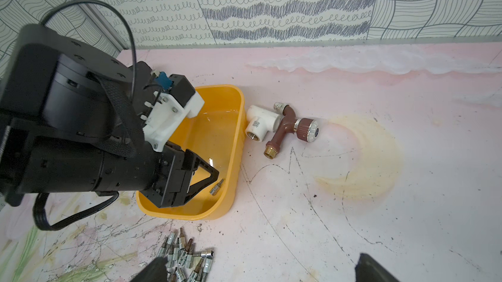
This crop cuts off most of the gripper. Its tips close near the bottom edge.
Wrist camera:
Q: Tell me the sideways offset of the brown tap at pixel x=304, y=126 relative to the end effector. No need to be exact.
A: Right 3 inches.
Q: distance from fingertips to the white pipe fitting? No need to be exact.
A: ~12 inches.
Q: What is the remaining forward travel for the fingers to reach the brown tap at pixel x=304, y=126? No need to be exact.
A: ~10 inches.
